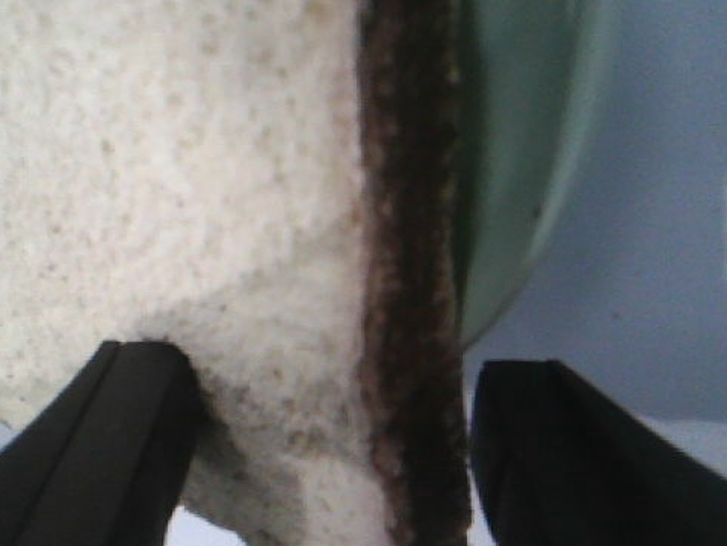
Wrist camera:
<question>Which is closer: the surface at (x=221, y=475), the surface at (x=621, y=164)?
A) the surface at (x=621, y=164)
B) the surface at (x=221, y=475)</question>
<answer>A) the surface at (x=621, y=164)</answer>
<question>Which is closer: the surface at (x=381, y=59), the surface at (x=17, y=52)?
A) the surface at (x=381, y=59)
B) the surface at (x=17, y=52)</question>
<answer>A) the surface at (x=381, y=59)</answer>
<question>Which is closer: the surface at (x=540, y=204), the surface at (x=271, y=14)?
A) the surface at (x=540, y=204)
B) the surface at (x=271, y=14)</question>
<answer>B) the surface at (x=271, y=14)</answer>
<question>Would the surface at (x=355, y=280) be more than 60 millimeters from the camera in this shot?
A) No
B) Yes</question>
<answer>B) Yes</answer>
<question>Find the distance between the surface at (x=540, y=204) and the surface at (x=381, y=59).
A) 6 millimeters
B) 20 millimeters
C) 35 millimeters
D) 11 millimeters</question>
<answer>C) 35 millimeters</answer>
